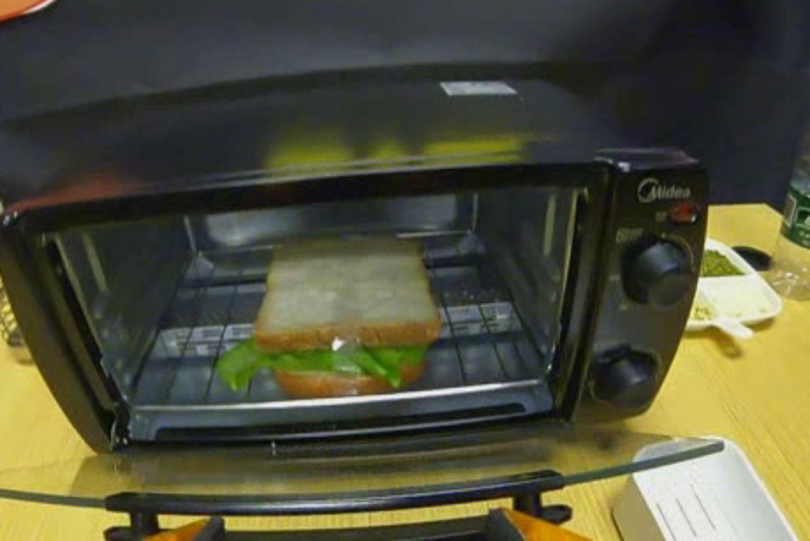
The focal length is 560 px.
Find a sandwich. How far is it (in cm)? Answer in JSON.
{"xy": [347, 311], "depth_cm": 29.6}
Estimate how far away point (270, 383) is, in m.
0.292
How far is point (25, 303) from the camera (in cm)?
23.2
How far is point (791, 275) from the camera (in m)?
0.396
